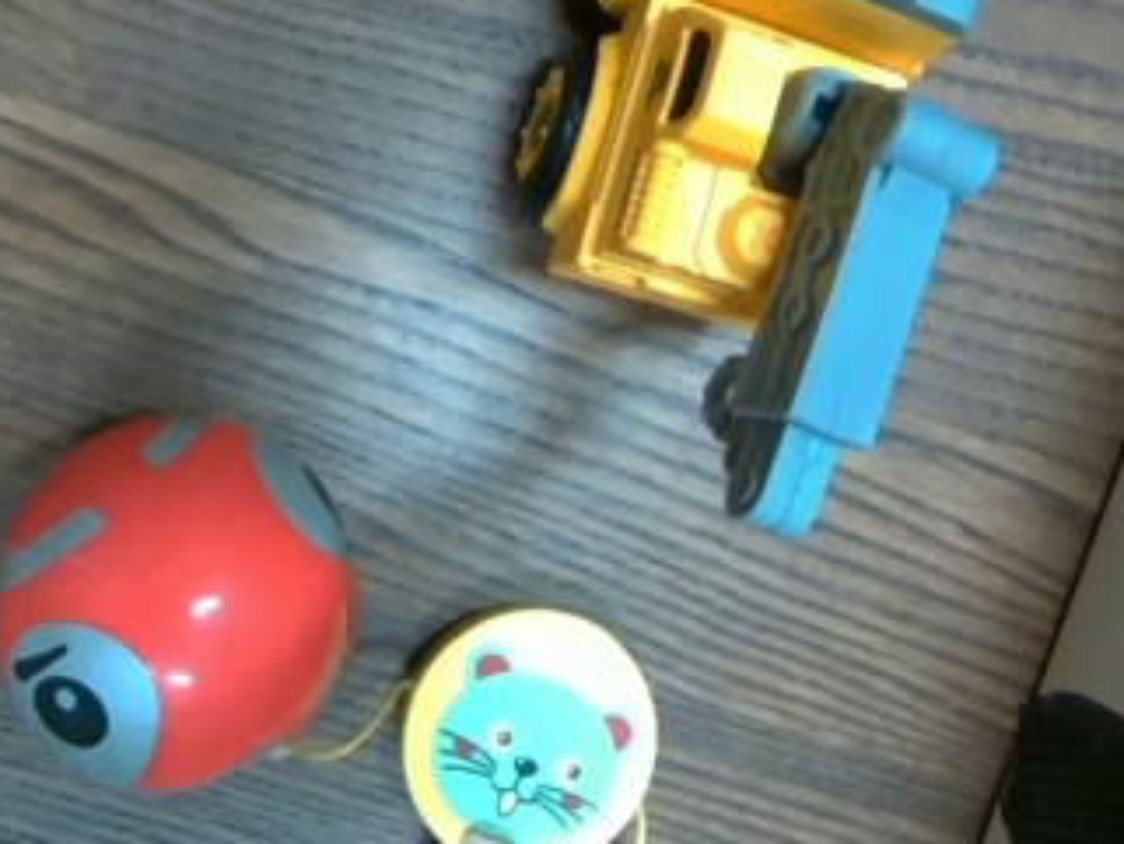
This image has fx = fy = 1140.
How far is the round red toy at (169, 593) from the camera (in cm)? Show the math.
True size ≈ 5.6 cm
Opposite edges: (169, 418), (169, 789)
Size in pixels = 789 - 418 = 371 px
Distance = focal length × true size / size in pixels = 1140 × 5.6 / 371 = 17.2 cm
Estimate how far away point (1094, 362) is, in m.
0.248
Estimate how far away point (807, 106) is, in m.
0.174
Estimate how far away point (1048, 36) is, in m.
0.247
